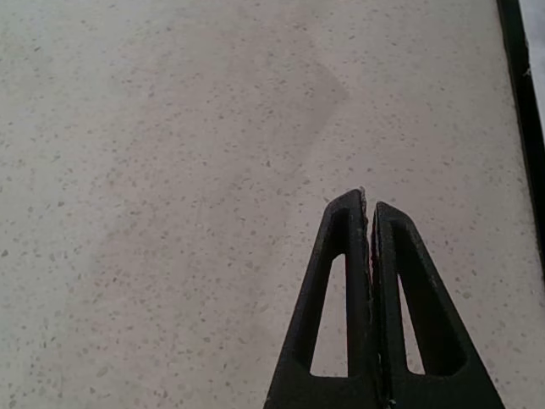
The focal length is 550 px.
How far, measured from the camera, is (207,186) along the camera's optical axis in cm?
35.2

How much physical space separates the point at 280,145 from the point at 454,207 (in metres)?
0.120

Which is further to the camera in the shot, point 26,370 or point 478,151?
point 478,151

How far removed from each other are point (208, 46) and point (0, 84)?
0.490 ft

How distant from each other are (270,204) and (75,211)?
0.118m

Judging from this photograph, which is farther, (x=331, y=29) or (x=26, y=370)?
(x=331, y=29)

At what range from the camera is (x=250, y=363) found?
28.7 cm

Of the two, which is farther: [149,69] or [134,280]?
[149,69]

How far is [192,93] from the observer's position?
398 millimetres

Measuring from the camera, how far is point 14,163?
1.198 ft

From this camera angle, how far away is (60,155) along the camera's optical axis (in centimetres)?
36.9

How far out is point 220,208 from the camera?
342mm

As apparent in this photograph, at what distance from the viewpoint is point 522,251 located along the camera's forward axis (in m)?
0.320

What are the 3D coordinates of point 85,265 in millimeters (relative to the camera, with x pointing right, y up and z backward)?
(-106, -35, -323)

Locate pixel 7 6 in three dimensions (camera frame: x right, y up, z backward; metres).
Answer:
(-0.207, 0.155, -0.456)

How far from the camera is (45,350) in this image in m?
0.296

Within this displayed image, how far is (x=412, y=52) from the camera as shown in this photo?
421mm

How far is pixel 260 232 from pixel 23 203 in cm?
14.7

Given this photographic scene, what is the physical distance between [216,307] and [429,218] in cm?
14.0

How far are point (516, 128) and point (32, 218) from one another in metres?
0.322

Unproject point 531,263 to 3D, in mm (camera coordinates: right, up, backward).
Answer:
(154, -35, -315)
